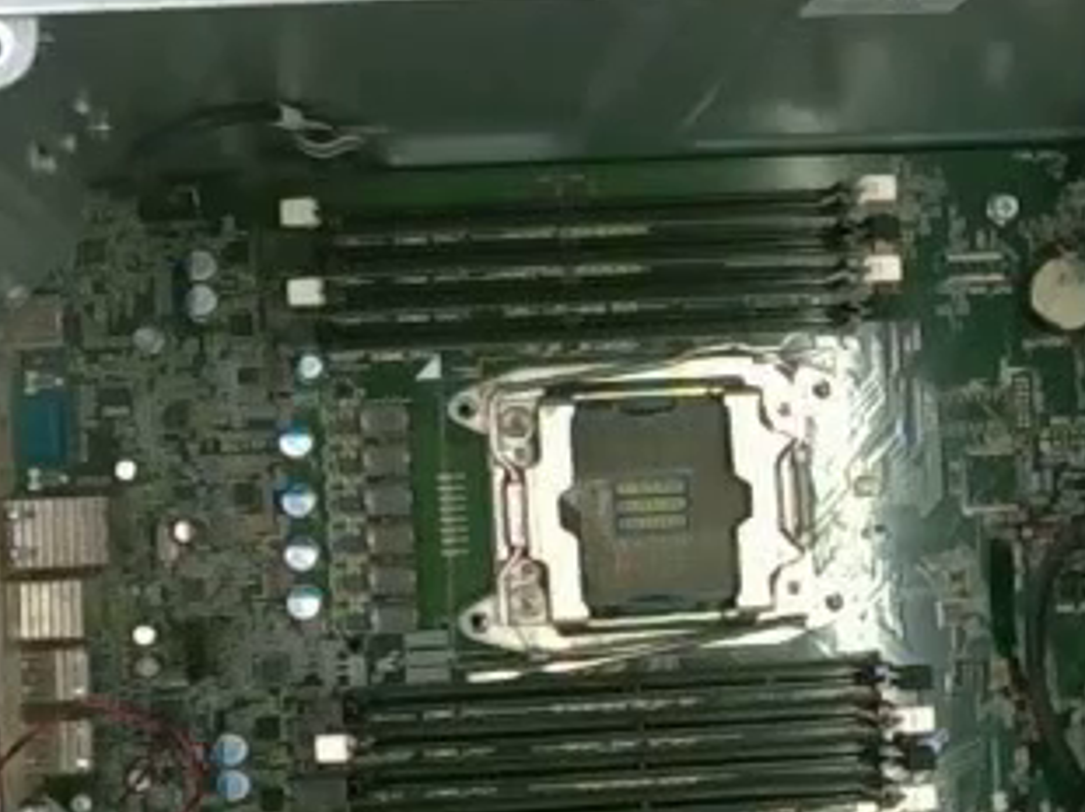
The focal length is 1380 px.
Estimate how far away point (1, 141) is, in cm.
24.3
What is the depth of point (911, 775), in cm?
36.0
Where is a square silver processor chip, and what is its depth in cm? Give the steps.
Pixel: (649, 488)
Edge pixels: (496, 515), (810, 489)
Size in pixels = sqrt((810 - 496)^2 + (515 - 489)^2) = 315 px
True size ≈ 8.3 cm
Distance from the camera = focal length * true size / size in pixels = 1380 * 8.3 / 315 = 36.4 cm
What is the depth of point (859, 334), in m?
0.363
